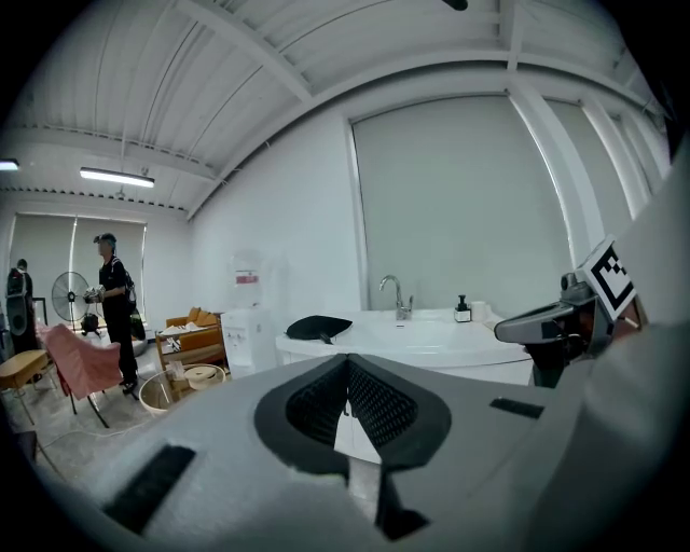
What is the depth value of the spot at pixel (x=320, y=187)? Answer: 4.0ft.
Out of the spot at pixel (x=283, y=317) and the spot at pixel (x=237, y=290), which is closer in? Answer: The spot at pixel (x=237, y=290).
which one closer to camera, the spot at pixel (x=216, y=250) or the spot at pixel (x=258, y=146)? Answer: The spot at pixel (x=258, y=146).
